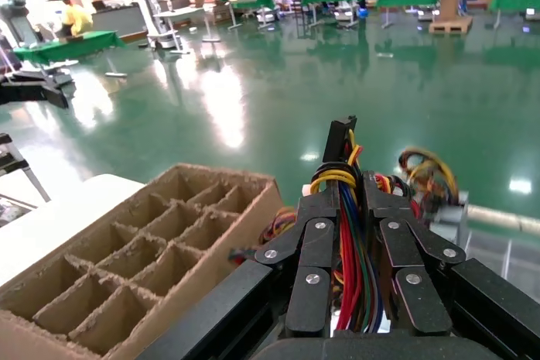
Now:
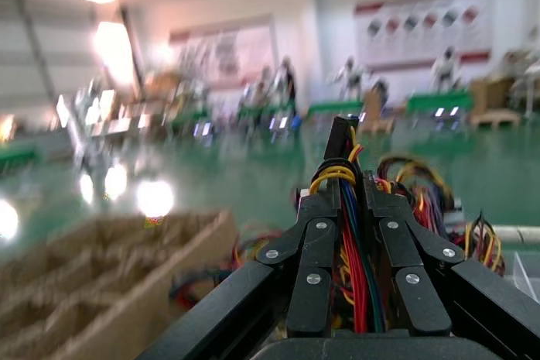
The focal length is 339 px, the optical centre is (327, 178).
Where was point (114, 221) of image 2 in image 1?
[190, 168]
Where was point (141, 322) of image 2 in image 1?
[211, 268]
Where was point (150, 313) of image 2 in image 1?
[216, 261]
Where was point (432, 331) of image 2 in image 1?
on the gripper
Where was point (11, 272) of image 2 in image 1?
[129, 209]
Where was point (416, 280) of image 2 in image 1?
on the gripper
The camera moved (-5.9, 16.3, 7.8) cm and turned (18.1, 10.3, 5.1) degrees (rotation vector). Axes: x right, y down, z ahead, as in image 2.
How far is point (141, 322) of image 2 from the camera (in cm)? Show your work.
In image 1: (211, 268)
Lens distortion: small
Corrected for the turn = (211, 268) rotated by (-18.1, -10.3, -5.1) degrees = (127, 430)
Parallax in y = 430 − 322 = 108 px
Pixels from centre = 430 − 178 = 252 px
Depth = (focal length × move down − pixels from centre × move ahead) ÷ parallax = (339 × 16.3 − 252 × 7.8) ÷ 108 = (5525.7 − 1965.6) ÷ 108 = 3560.1 ÷ 108 = 33.0 cm
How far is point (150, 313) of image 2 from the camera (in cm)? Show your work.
In image 1: (216, 261)
Lens distortion: small
Corrected for the turn = (216, 261) rotated by (-18.1, -10.3, -5.1) degrees = (134, 419)
Parallax in y = 419 − 313 = 106 px
Pixels from centre = 419 − 178 = 241 px
Depth = (focal length × move down − pixels from centre × move ahead) ÷ parallax = (339 × 16.3 − 241 × 7.8) ÷ 106 = (5525.7 − 1879.8) ÷ 106 = 3645.9 ÷ 106 = 34.4 cm
